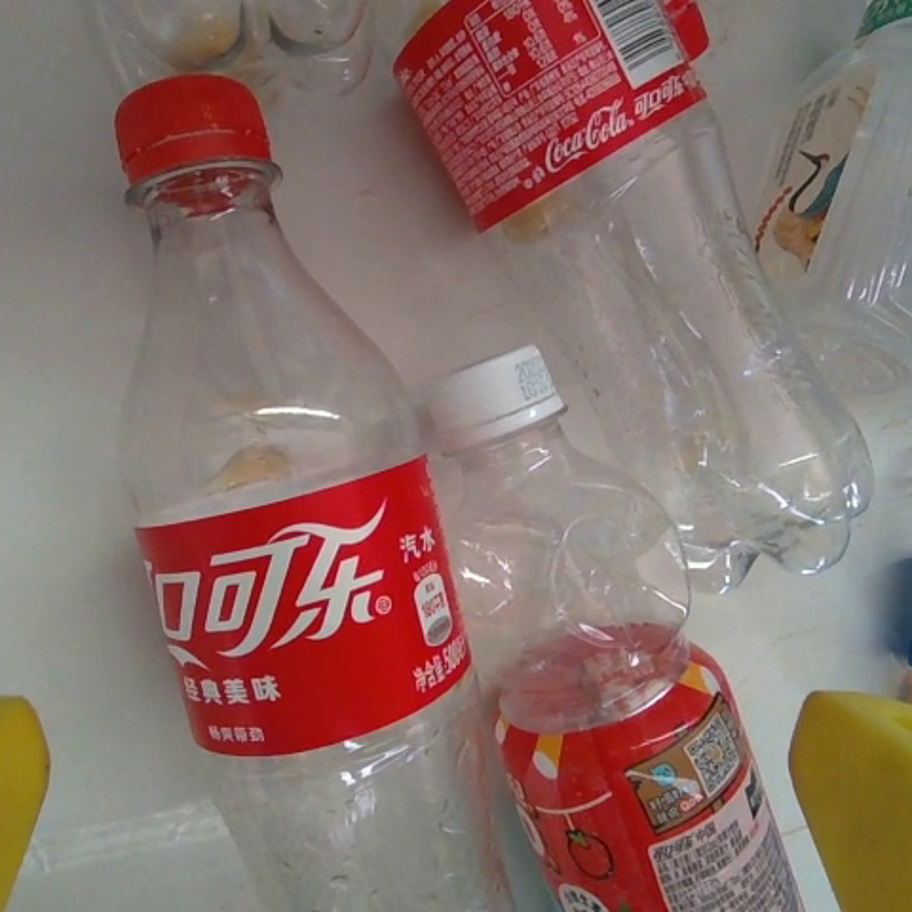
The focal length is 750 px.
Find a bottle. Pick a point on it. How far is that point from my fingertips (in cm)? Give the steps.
Where the fingertips would meet: at (416, 733), depth ≈ 9.4 cm
Bottle: at (291, 536), depth ≈ 12.9 cm
Forward = object depth − fingertip depth = 12.9 − 9.4 = 3.5 cm
Right of the fingertips ≈ -2.1 cm
Down from the fingertips ≈ -2.1 cm
Total distance = √(forward² + right² + down²) = √(3.5² + (-2.1)² + (-2.1)²) = 4.6 cm
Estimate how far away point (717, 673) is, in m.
0.179
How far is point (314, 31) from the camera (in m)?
0.147
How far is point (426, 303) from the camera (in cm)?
20.7
